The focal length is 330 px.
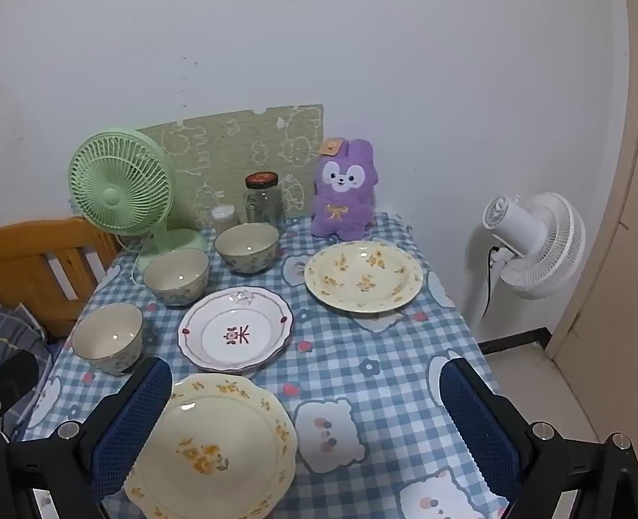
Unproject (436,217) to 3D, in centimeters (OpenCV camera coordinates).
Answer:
(32.7, -11.8, 85.9)

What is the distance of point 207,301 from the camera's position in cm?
52.0

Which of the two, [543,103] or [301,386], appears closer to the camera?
[301,386]

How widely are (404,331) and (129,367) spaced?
0.44 m

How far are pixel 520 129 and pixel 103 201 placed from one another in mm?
1011

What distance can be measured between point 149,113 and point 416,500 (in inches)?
33.18

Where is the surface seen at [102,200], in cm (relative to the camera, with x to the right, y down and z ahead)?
(-38.2, -10.8, 47.9)

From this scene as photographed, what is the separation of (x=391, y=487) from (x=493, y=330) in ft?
3.70

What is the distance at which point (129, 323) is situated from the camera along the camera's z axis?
446 millimetres

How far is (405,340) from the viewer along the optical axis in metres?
0.47

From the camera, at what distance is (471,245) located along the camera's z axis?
0.93m

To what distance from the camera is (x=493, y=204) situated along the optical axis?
72.6cm

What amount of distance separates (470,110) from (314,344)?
673mm

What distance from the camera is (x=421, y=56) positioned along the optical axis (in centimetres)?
61.5

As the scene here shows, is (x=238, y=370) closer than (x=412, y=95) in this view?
Yes

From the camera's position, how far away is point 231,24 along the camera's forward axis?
534 millimetres

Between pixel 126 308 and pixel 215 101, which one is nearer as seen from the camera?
pixel 126 308

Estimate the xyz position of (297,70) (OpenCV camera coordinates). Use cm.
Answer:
(-4.3, -40.7, 61.5)

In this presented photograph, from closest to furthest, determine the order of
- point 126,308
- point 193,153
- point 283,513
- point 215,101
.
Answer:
point 283,513
point 126,308
point 215,101
point 193,153

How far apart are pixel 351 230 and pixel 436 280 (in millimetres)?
215

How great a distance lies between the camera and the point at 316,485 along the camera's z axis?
29.7 cm

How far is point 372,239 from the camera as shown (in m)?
0.71

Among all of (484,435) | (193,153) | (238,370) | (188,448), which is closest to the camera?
(484,435)
